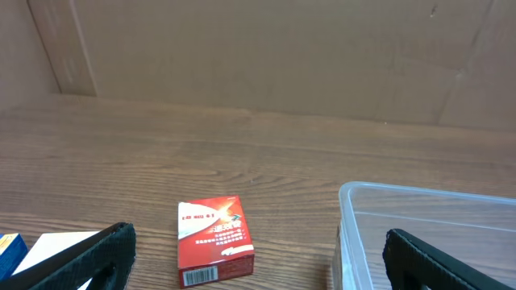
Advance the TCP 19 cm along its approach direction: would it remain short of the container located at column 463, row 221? No.
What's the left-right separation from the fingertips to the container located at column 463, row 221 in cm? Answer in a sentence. The lateral move that lines the hand up with the container located at column 463, row 221 is 19.3 cm to the right.
